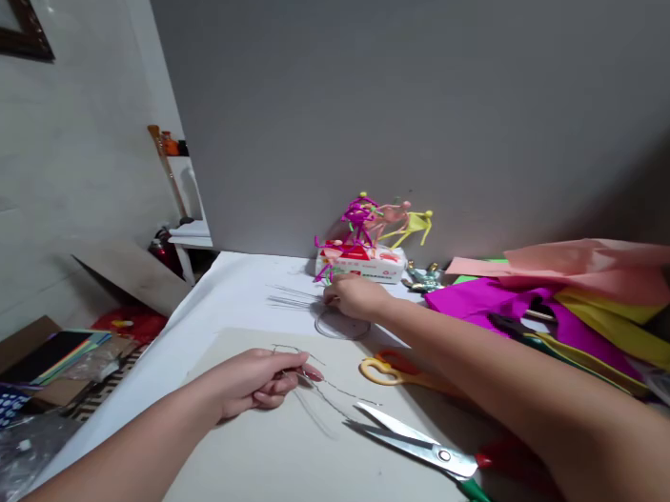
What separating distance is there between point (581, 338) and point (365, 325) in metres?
0.30

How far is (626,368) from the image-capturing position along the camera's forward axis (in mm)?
394

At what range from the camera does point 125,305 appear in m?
1.40

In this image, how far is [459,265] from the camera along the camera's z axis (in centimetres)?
59.3

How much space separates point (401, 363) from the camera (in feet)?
1.15

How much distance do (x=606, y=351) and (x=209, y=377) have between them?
0.51 metres

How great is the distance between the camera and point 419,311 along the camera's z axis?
1.161 ft

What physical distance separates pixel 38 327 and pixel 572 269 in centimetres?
167.4

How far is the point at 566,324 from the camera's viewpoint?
1.490 feet

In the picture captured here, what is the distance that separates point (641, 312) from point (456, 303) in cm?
23.4

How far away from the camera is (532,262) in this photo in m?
0.51

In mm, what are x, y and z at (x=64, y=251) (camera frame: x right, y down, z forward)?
(-1153, -2, 1155)

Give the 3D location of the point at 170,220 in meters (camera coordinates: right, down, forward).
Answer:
(-1.098, -0.270, 1.914)

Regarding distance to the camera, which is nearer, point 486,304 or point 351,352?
point 351,352

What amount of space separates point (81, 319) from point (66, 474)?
143.9cm

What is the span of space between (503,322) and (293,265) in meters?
0.40

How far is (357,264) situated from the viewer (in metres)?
0.56

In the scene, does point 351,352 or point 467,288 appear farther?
point 467,288

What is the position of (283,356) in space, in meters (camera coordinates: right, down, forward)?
(-0.055, 0.148, 0.293)

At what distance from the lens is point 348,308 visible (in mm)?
413
